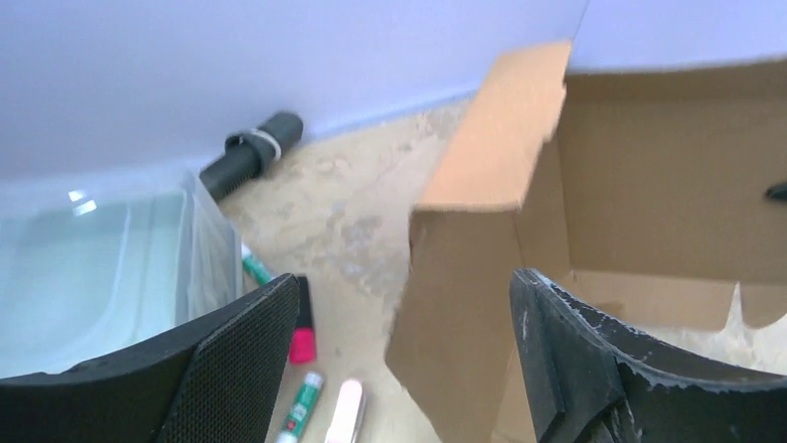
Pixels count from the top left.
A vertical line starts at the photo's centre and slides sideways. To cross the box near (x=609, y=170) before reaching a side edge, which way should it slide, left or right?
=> Right
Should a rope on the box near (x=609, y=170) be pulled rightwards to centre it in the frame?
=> No
